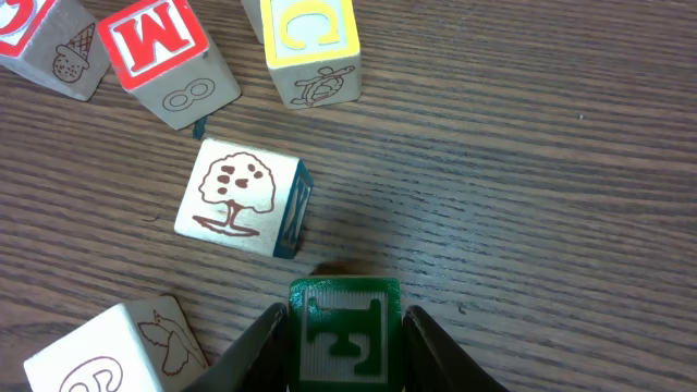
1. In this photo, does the green-faced block located at (343,326) lie less than 71 mm from the point the shot was taken from?
Nope
2. Checking: how far is the tree block located at (241,198) from my camera right now?
100 mm
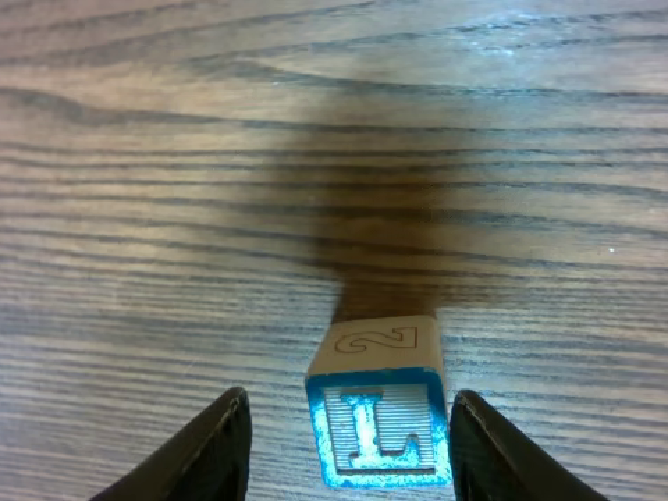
3. In this photo, does the blue-L block located at (375,415) lie less than 200 mm from the point the shot was taken from?
Yep
4. Checking: how far is the spot at (411,393) from my camera right now?
94 mm
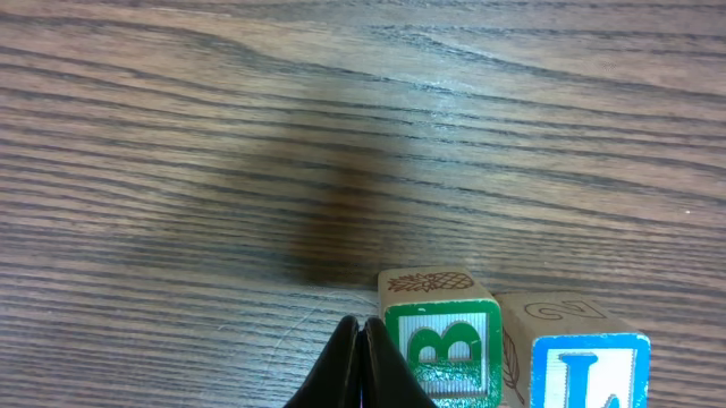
5. In this photo, does the worktop located at (170,135) lie less than 90 mm from the point the shot was taken from?
Nope
6. Checking: how far is the spot at (523,272) from my camera right now?
121 mm
